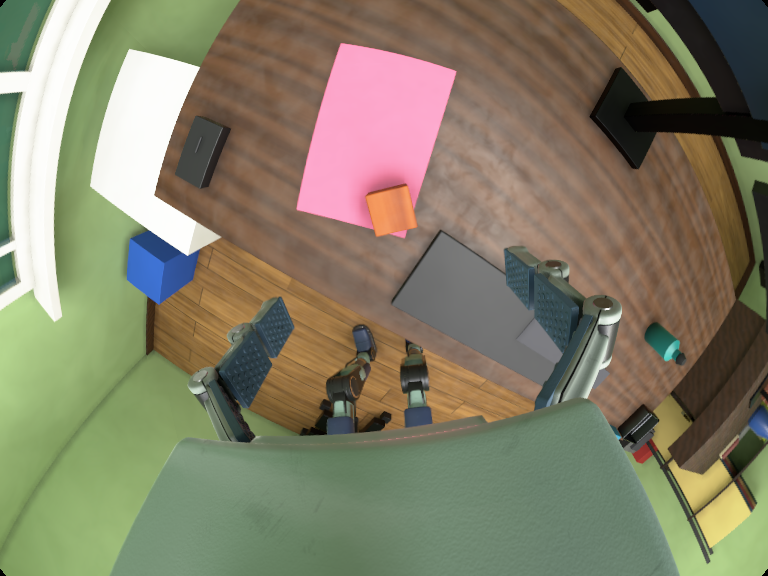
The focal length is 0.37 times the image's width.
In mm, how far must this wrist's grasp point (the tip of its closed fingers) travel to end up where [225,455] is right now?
134

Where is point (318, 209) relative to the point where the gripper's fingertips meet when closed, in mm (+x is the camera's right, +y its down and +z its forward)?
(-108, -124, 259)

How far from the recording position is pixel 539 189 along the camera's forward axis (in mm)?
403

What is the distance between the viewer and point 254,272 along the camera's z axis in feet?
4.267

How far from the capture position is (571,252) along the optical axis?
1.454 feet

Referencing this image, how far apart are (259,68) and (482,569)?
0.542 metres

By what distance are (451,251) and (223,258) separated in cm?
123.8

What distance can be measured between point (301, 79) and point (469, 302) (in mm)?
459

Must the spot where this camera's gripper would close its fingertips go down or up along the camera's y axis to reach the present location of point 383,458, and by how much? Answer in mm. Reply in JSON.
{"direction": "down", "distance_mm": 26}

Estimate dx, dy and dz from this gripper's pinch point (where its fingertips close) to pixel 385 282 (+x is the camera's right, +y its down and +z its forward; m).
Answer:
(-0.002, -0.011, 0.313)

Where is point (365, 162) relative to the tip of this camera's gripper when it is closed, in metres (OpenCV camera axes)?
(-0.032, -0.188, 0.227)

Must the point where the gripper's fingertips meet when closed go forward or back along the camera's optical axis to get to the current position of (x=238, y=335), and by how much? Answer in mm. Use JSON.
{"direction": "back", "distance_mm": 34}

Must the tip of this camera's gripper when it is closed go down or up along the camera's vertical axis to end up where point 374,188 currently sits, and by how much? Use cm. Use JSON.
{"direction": "up", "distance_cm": 15.1}

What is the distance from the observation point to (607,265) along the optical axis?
0.448 meters

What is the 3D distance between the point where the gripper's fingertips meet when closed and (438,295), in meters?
0.314

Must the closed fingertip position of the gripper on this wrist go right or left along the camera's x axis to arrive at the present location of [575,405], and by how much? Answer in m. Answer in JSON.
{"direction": "right", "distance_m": 0.028}

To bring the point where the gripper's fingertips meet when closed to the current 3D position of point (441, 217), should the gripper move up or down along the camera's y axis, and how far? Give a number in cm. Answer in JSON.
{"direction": "up", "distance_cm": 11.2}

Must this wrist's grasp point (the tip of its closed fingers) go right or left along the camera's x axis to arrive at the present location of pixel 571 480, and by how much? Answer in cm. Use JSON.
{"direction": "right", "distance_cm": 2.1}

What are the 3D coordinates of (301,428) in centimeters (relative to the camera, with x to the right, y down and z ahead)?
(-57.6, 98.0, 178.0)

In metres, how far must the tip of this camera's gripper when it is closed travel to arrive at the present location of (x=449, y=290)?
0.315
